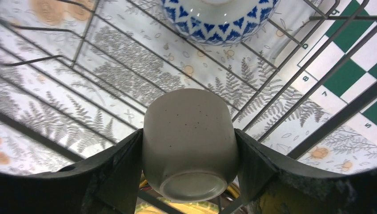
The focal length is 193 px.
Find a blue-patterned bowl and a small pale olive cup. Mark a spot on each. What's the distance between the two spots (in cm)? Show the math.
Blue-patterned bowl: pixel (219, 18), depth ~ 14.4 cm
Small pale olive cup: pixel (188, 152), depth ~ 10.0 cm
Offset across the image ~ 9.3 cm
Depth offset = 14.4 - 10.0 = 4.4 cm
Straight-line distance = sqrt(offset across the image**2 + depth offset**2) = sqrt(9.3**2 + 4.4**2) = 10.3 cm
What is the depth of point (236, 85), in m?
0.24
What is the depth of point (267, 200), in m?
0.08
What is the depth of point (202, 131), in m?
0.11
